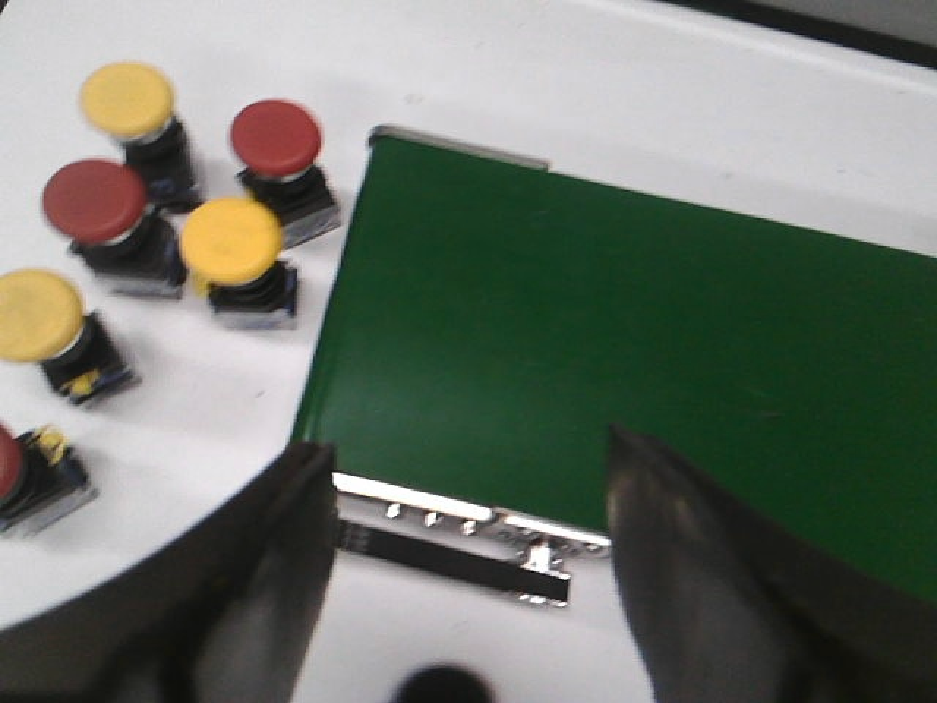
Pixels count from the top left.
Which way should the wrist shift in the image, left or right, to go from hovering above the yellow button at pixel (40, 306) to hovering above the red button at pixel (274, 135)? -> Right
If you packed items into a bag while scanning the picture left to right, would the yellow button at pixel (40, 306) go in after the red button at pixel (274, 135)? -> No
